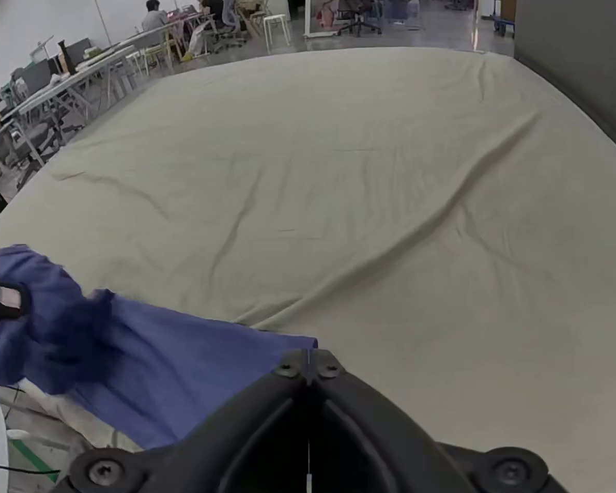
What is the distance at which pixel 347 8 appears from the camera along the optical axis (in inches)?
121.65

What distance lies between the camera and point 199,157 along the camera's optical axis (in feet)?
1.995

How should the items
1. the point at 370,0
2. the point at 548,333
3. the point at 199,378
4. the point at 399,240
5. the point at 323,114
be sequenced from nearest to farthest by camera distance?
the point at 199,378 → the point at 548,333 → the point at 399,240 → the point at 323,114 → the point at 370,0

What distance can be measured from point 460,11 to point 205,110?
7.293 metres

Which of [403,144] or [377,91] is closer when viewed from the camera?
[403,144]

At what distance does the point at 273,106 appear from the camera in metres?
0.738

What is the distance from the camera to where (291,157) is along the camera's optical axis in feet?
1.796

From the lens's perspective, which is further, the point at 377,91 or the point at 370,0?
the point at 370,0

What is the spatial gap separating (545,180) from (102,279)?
79.3cm

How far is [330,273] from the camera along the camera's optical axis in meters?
0.362

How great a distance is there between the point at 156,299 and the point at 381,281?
30.0 centimetres

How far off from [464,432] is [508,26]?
6.017 m

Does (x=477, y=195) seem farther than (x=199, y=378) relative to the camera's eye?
Yes

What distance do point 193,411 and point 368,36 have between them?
4.499 m

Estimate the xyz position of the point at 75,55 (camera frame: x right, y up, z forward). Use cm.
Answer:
(-210.1, 166.0, 168.2)

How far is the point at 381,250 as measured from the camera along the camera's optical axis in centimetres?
37.3

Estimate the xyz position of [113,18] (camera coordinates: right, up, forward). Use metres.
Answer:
(-5.245, 5.955, 5.064)

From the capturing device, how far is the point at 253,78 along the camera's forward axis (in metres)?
0.961

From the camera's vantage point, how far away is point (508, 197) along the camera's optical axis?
400 mm

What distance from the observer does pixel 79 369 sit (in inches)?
10.72

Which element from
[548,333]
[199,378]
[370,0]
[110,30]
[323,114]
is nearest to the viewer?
[199,378]

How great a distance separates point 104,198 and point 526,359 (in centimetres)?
81.4

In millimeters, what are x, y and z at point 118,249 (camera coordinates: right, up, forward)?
(-336, -11, 451)
